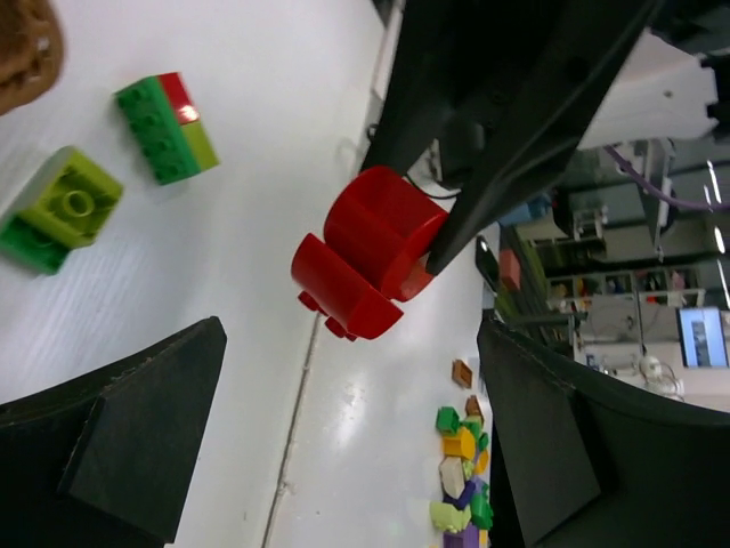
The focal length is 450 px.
(1) To keep clear of the green lego at (31, 248), which way should the gripper head, left or right, from the camera's view? Answer in JSON.
Solution: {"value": "right"}
(2) Which way should I slide the crop box to centre the green lego at (31, 248), left or right? Answer in JSON.
Solution: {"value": "left"}
(3) If I pad the canvas so the brown wicker tray at (31, 40) ends up centred, which side needs the extra padding, left or right? Answer in JSON.
Solution: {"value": "left"}
